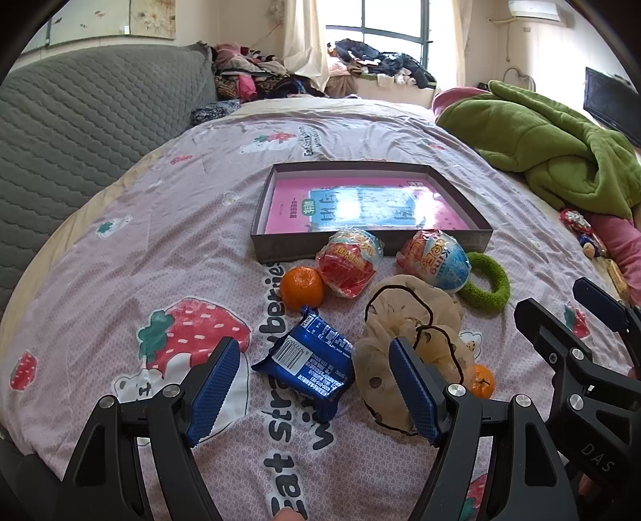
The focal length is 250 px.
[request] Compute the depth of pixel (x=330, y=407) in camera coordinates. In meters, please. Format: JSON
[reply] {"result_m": 0.154}
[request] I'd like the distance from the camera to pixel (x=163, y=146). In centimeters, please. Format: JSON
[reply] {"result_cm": 69.0}
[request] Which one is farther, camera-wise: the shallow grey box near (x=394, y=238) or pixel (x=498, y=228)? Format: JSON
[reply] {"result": "pixel (x=498, y=228)"}
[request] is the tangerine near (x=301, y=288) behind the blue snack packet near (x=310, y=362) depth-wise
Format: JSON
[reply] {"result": true}
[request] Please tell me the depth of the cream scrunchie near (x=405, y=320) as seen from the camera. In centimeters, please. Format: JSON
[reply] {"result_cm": 16.4}
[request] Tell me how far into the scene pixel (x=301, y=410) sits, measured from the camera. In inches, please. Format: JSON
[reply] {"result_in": 6.4}
